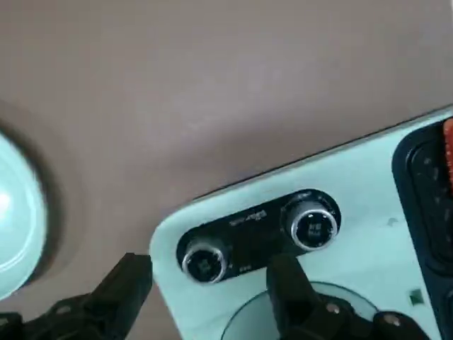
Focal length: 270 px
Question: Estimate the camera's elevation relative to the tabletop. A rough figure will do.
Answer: 26 centimetres

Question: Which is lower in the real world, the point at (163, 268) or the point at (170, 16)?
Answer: the point at (170, 16)

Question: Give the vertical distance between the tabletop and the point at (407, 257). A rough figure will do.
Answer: 5 centimetres

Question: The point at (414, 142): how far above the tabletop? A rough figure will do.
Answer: 5 centimetres

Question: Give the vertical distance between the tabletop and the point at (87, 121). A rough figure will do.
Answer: 0 centimetres

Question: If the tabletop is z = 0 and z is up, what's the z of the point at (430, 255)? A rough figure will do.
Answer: 5 centimetres

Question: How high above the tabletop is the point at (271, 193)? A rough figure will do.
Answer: 5 centimetres

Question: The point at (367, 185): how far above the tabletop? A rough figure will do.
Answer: 5 centimetres

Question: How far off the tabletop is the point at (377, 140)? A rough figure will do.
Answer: 5 centimetres

